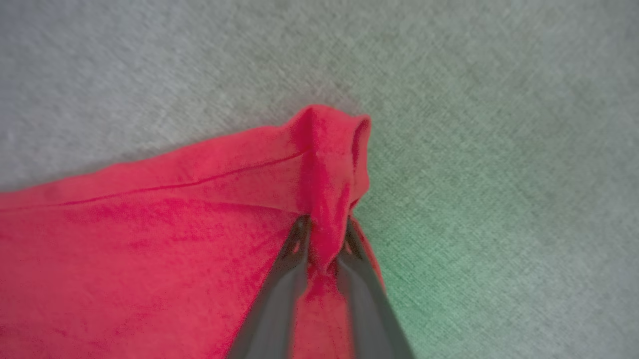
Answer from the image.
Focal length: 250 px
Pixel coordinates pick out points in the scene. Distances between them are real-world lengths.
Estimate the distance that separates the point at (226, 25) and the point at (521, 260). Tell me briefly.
I'd say 140 mm.
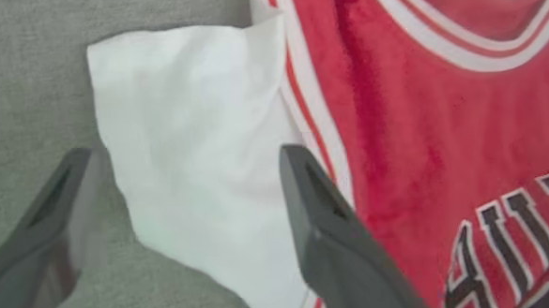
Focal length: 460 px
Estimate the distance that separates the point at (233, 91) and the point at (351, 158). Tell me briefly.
I'd say 62 mm.
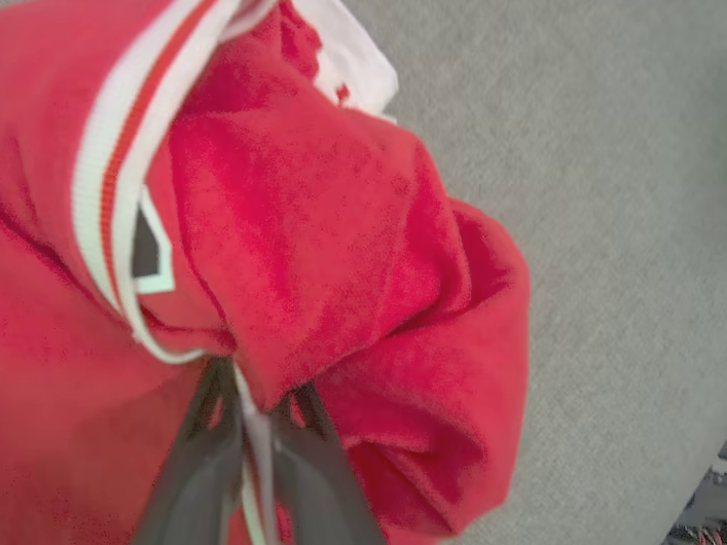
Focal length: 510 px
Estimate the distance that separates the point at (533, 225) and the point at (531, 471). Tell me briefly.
I'd say 94 mm.
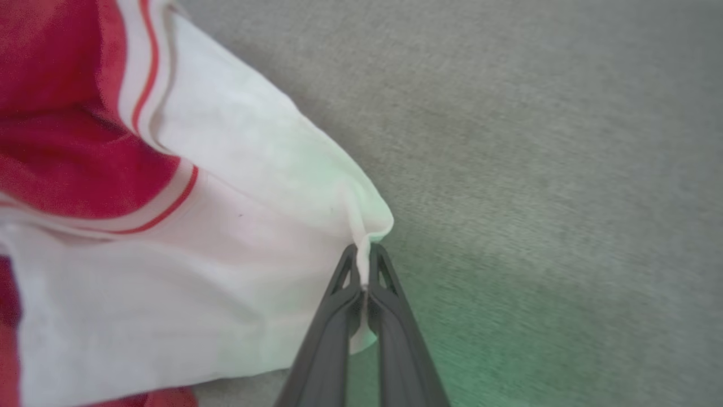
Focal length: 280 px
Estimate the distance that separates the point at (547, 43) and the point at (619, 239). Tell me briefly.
I'd say 97 mm.
